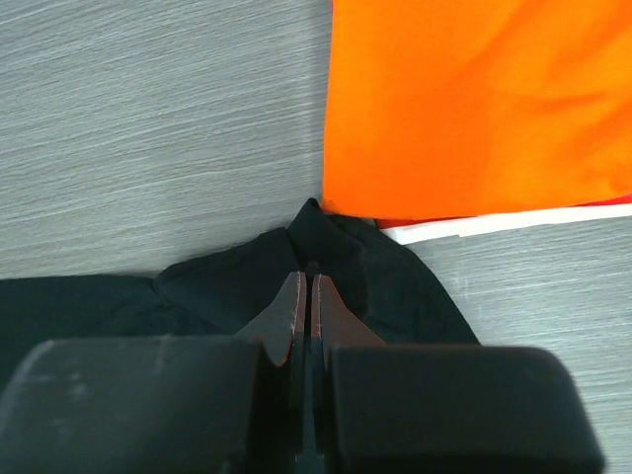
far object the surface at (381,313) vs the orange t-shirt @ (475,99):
The surface at (381,313).
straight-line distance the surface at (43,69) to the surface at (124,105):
0.082 m.
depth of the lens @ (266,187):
Can't see any lens.
